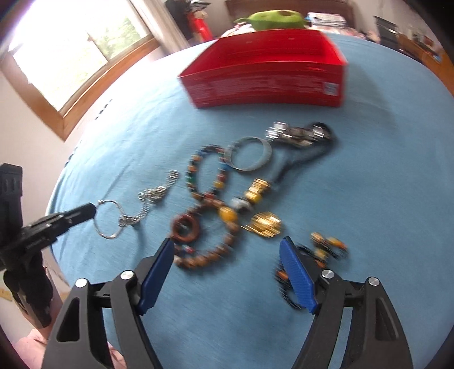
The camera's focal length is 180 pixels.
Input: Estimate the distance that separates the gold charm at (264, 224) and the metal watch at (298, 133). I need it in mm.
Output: Around 111 mm, point to point.
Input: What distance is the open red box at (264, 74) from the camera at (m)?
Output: The depth is 0.188 m.
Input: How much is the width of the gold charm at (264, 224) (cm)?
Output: 3.1 cm
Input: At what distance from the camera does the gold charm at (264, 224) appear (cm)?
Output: That's 15.8 cm.
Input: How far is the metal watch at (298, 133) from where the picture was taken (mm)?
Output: 181 mm, roughly.
